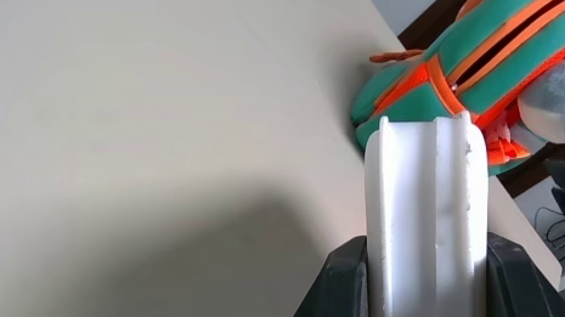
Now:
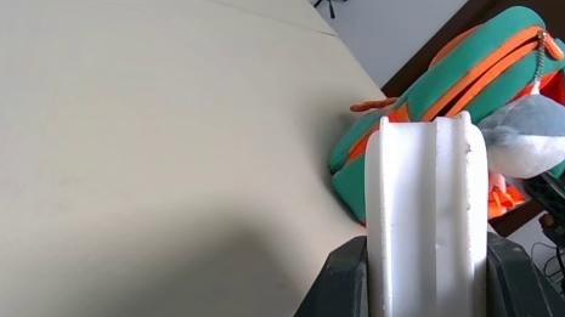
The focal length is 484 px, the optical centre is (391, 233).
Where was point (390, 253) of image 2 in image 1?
moved
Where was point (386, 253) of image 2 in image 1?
moved
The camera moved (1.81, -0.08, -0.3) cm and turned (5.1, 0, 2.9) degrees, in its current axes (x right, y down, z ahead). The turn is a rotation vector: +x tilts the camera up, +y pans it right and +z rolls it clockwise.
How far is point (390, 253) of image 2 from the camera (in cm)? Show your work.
Same point in image 1: it moved, so can't triangulate
Depth by eye: about 10.8 cm
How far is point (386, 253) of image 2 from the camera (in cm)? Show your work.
Same point in image 1: it moved, so can't triangulate
Depth by eye: about 10.8 cm
